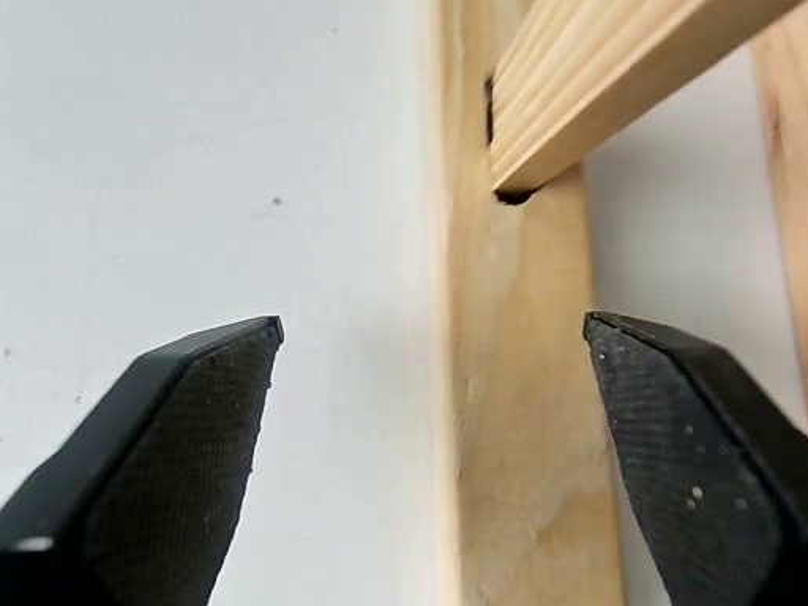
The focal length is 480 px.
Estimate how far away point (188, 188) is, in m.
0.116
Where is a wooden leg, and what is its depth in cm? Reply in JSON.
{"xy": [534, 542], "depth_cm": 10.2}
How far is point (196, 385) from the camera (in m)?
0.068
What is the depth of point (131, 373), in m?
0.068
